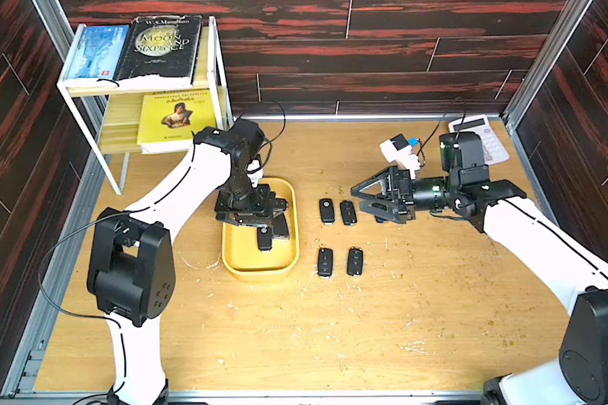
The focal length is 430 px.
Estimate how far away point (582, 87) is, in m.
0.966
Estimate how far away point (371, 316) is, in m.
0.879
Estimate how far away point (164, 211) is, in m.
0.537
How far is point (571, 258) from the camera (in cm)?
49.6
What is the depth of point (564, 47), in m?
1.040
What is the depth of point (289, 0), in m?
0.959
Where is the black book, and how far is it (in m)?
(158, 54), 0.864 m
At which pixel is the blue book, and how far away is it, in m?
(95, 61), 0.856 m
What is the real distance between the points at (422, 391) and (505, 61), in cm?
81.9
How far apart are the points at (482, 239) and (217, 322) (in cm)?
63.1
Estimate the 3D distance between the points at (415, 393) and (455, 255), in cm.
31.1
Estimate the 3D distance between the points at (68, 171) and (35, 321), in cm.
36.2
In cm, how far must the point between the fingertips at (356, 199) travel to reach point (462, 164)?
19.6
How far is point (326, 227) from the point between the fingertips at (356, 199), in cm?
25.5
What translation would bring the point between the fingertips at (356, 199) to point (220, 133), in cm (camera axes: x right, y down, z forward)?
-23.4, -11.4, -9.7
